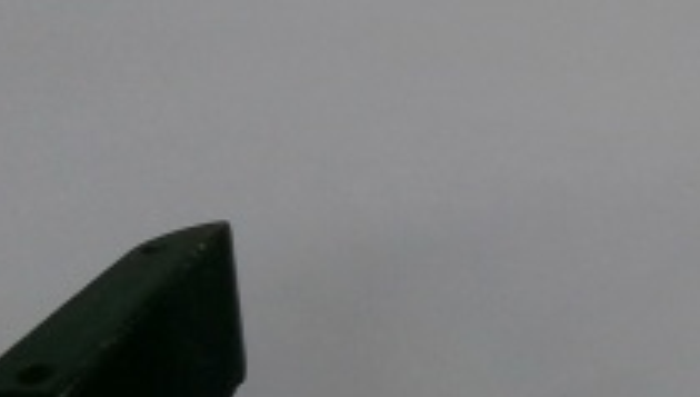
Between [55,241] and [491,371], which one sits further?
[55,241]

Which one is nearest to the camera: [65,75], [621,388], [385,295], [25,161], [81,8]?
[621,388]

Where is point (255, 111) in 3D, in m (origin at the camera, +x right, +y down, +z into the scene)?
(-0.031, -0.029, 0.252)

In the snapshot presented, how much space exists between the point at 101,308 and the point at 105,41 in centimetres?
22.4

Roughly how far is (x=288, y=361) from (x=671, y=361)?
97 millimetres

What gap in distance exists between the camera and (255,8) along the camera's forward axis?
0.980 ft

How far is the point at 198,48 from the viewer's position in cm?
27.9

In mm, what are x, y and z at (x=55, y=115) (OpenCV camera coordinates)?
(-93, -27, 251)

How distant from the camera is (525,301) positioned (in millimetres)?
191

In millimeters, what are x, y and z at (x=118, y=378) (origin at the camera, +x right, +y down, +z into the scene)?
(-21, 17, 72)

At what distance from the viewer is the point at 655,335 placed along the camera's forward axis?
7.12 inches

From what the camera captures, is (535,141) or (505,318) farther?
(535,141)

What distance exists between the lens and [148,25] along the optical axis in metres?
0.29

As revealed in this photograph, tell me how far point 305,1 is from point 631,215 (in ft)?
0.53

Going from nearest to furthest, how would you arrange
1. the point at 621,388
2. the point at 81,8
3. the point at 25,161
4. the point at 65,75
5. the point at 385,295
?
the point at 621,388
the point at 385,295
the point at 25,161
the point at 65,75
the point at 81,8

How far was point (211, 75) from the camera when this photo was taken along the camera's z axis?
0.27 m

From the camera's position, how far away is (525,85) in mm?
262

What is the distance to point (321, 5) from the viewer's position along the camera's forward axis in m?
0.30

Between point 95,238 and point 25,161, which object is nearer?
point 95,238

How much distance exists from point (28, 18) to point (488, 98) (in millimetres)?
174

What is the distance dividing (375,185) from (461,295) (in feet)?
0.16

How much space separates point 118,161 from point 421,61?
11.1cm

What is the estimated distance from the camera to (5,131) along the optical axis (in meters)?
0.25
